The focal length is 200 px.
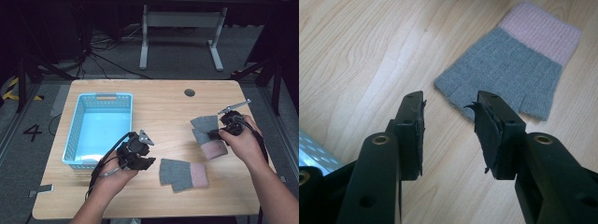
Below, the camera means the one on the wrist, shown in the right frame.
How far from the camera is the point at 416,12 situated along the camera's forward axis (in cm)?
24.3

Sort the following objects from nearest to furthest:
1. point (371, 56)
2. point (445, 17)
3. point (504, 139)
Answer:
point (504, 139) < point (371, 56) < point (445, 17)

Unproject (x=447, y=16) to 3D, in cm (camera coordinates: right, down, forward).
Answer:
(-0.2, -11.7, 24.6)

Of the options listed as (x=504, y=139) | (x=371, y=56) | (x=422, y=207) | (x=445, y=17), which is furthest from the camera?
(x=445, y=17)

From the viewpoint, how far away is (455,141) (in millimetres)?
200

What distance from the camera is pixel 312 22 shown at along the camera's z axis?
22.5cm

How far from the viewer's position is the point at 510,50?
237mm

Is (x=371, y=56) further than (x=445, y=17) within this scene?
No

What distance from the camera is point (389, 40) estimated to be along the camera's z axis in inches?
8.91

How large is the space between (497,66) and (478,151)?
97 millimetres

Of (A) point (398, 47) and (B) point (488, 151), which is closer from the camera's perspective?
(B) point (488, 151)

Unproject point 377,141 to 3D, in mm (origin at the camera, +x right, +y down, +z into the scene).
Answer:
(-28, 11, 77)

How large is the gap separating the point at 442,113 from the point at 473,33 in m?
0.106

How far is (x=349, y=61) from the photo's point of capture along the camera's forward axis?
0.214 m

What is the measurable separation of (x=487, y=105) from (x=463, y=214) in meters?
0.125

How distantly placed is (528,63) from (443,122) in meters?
0.121

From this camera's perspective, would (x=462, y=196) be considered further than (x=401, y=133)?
Yes

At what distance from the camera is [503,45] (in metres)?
0.238

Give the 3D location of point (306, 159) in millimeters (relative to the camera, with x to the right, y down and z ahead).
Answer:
(-78, 27, 106)

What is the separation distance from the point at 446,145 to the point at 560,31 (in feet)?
0.651

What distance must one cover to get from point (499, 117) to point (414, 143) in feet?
0.121

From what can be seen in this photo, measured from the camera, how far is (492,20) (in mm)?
250

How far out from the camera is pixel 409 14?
24.0 centimetres
